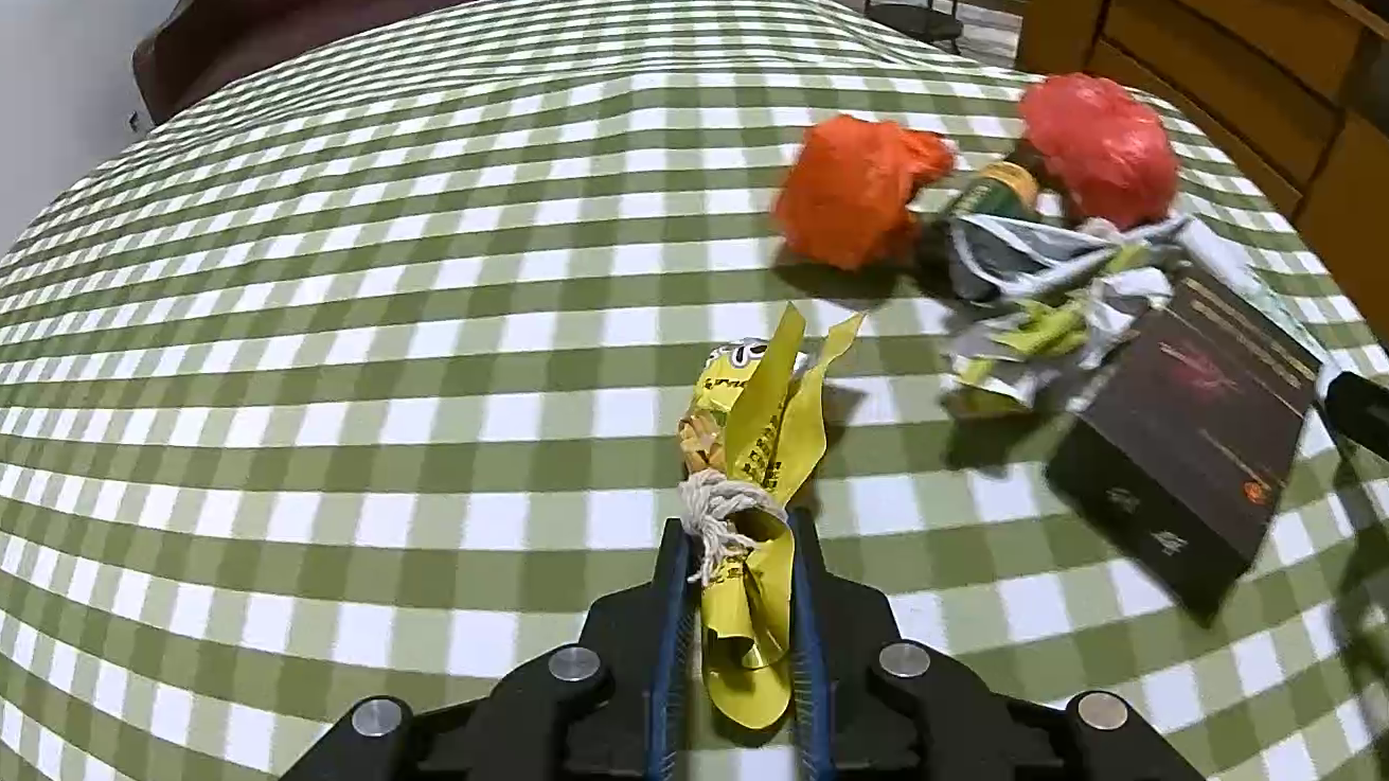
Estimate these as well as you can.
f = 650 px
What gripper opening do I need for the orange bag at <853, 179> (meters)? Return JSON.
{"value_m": 0.033}
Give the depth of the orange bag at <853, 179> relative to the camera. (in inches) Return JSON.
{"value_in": 6.4}
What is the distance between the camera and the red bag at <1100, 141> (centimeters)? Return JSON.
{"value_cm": 18.2}
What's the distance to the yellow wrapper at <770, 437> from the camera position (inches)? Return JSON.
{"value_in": 4.9}
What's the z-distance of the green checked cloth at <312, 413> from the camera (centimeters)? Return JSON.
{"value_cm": 15.4}
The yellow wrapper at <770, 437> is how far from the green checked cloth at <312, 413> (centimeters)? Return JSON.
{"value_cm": 12.9}
